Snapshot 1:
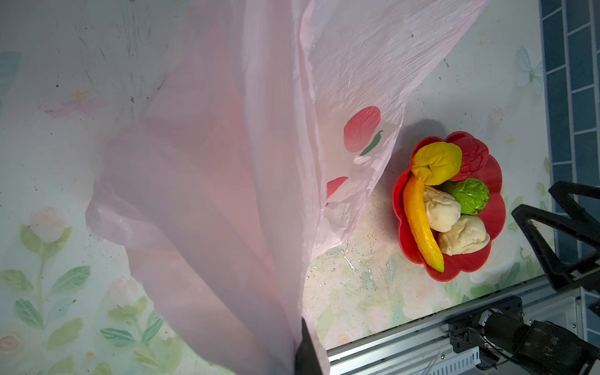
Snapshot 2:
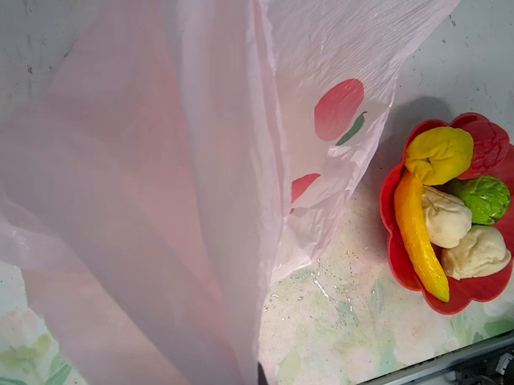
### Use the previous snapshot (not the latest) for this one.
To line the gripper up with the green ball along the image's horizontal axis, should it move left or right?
right

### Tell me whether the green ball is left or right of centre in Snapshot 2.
right

